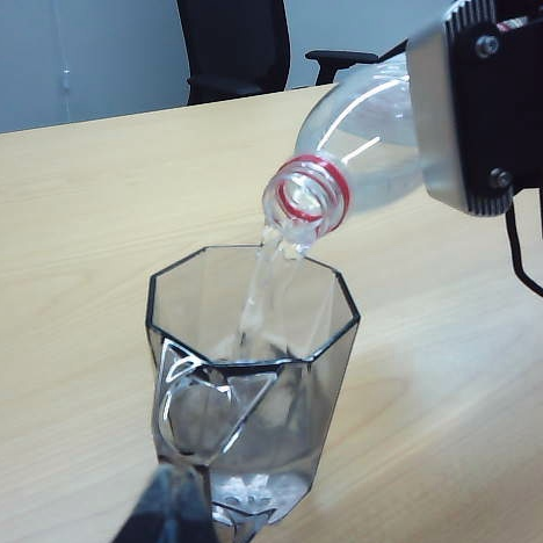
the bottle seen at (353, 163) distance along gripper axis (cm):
14.5
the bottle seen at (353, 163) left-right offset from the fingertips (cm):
5.8 to the right
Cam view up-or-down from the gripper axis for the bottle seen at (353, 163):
up
